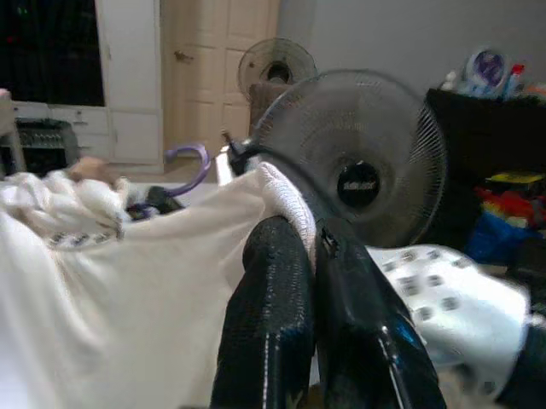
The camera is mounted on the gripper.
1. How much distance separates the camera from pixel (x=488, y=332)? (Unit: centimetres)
15.6 centimetres
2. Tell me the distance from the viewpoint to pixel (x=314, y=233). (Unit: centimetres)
8.6 centimetres
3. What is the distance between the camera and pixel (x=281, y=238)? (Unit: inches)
3.0 inches
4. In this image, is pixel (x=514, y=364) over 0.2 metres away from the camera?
no
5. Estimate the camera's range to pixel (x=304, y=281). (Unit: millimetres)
68 millimetres
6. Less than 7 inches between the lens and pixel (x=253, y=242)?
yes
